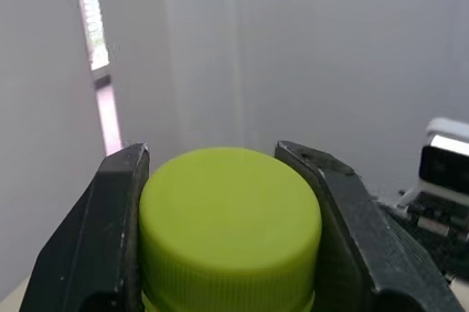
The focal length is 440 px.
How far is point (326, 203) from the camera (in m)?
0.07
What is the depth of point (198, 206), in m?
0.07
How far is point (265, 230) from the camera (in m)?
0.07
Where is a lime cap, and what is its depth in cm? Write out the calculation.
Location: (228, 224)
Opposite edges: (140, 249), (317, 249)
Span in the image = 317 - 140 = 177 px
Real span ≈ 2.8 cm
Depth = focal length * real span / span in the image = 440 * 2.8 / 177 = 7.0 cm
